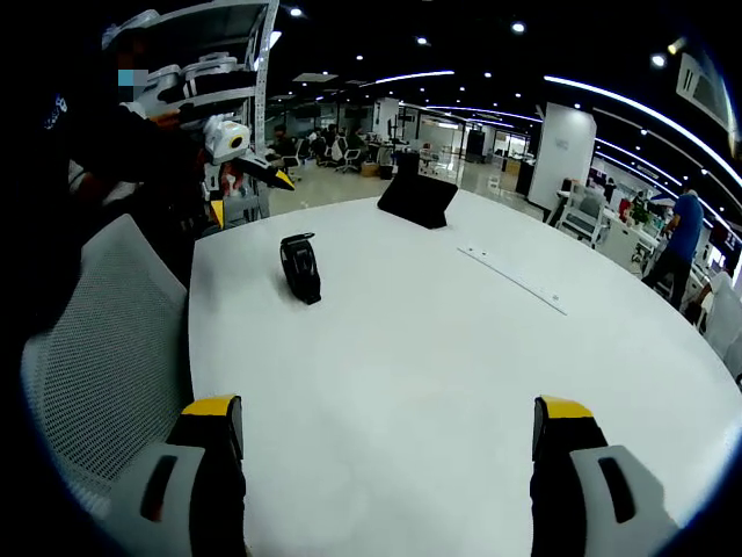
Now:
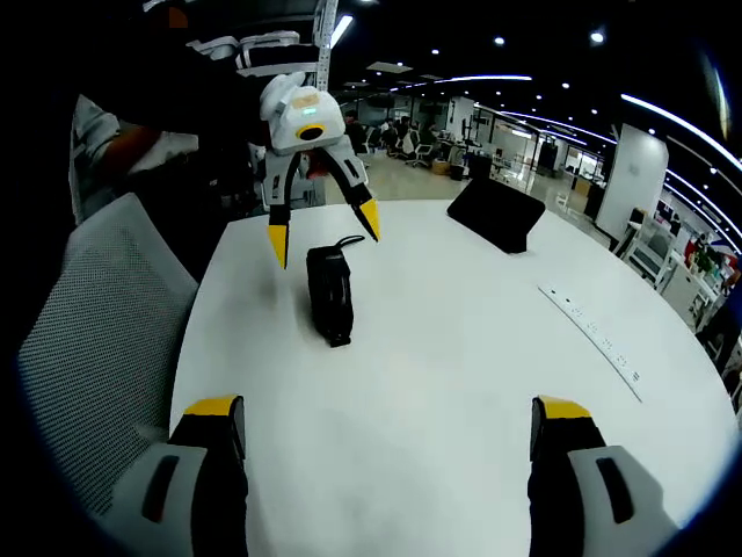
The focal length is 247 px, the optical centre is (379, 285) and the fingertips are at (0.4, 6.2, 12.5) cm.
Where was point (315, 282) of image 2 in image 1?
[291, 261]
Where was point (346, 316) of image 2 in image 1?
[315, 282]
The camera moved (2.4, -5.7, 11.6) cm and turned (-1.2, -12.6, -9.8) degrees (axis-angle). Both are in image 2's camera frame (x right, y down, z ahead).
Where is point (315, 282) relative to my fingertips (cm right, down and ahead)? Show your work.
Same point in image 1: (291, 261)
Lens distortion: too large to triangulate
Depth by eye ~ 25.7 cm
Right of the camera = (x - centre x) * depth / focal length = (315 - 379) * 25.7 / 247 = -6.7 cm
Down from the camera = (y - centre y) * depth / focal length = (282 - 285) * 25.7 / 247 = -0.3 cm
From the fingertips = (right, down, depth) - fingertips = (-6.7, -0.3, 25.7) - (0.4, 6.2, 12.5) = (-7.1, -6.5, 13.2) cm
Is that point where the fingertips would close? no
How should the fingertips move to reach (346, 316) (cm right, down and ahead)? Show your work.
Same point in image 1: (315, 282)
Lens distortion: small
With the camera's turn undone = (315, 282) rotated by (1.2, 12.6, 9.8) degrees = (372, 271)
Disparity in y = 271 - 316 = -45 px
Pixels from centre = 271 - 285 = -14 px
Depth = (focal length * move down - pixels from centre * move ahead) / disparity = (247 * (-5.7) - (-14) * 11.6) / (-45) = (-1407.9 - (-162.4)) / (-45) = -1245.5 / (-45) = 27.7 cm
Right of the camera = (x - centre x) * depth / focal length = (346 - 379) * 27.7 / 247 = -3.7 cm
Down from the camera = (y - centre y) * depth / focal length = (316 - 285) * 27.7 / 247 = 3.5 cm
From the fingertips = (right, down, depth) - fingertips = (-3.7, 3.5, 27.7) - (0.4, 6.2, 12.5) = (-4.1, -2.7, 15.2) cm
Is that point where the fingertips would close? no
